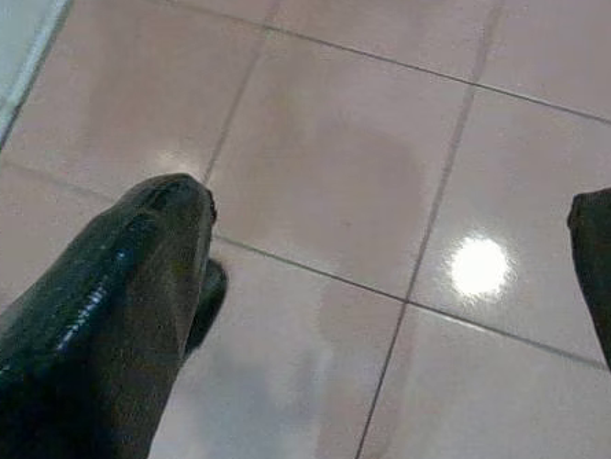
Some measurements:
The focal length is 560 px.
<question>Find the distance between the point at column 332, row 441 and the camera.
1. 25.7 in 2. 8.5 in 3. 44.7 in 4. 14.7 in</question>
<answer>1. 25.7 in</answer>
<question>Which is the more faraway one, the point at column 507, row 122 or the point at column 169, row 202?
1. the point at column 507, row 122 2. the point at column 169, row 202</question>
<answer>1. the point at column 507, row 122</answer>
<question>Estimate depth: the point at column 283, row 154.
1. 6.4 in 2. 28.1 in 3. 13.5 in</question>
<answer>2. 28.1 in</answer>
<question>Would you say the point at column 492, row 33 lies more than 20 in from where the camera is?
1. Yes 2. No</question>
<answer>1. Yes</answer>
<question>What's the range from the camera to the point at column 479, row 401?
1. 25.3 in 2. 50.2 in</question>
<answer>1. 25.3 in</answer>
